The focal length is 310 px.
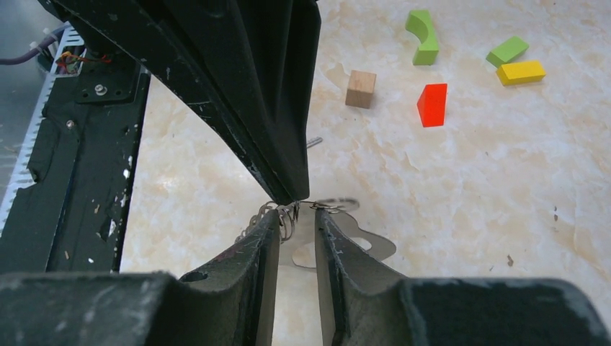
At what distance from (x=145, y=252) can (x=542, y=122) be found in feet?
1.542

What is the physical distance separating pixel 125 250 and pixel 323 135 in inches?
9.50

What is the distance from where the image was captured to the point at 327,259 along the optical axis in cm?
9.9

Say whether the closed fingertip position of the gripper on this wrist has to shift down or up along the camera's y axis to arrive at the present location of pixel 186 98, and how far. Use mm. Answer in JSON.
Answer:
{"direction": "up", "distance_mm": 44}

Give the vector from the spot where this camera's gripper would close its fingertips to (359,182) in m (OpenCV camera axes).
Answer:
(0.063, -0.012, 0.190)

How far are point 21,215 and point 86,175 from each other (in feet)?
0.228

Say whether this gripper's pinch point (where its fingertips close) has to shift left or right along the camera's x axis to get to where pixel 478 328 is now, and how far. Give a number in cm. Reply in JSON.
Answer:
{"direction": "right", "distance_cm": 2.1}

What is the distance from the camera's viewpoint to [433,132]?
365mm

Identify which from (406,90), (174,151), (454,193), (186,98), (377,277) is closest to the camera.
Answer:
(377,277)

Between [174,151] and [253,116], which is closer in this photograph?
[253,116]

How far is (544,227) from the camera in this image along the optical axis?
0.316 metres

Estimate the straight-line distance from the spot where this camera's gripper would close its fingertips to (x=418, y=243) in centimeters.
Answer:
20.5

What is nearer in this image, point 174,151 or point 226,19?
point 226,19

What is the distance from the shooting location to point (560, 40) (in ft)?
1.406

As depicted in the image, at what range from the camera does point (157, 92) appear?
1.294ft

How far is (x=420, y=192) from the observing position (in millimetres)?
333

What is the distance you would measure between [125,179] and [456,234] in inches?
14.03

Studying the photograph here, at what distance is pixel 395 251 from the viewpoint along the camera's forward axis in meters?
0.306

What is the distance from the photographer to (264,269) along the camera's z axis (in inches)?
3.68

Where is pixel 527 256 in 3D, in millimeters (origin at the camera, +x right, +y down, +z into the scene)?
(218, 80, 304)

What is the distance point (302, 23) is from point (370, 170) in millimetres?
240

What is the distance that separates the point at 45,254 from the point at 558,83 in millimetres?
619

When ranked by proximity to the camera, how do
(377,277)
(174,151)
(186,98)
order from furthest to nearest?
(174,151), (186,98), (377,277)

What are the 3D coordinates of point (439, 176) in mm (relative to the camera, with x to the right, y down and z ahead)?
(147, 1, 342)

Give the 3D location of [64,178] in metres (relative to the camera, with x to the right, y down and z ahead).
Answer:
(-0.263, 0.004, 0.336)

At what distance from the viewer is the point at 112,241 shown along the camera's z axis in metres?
0.311
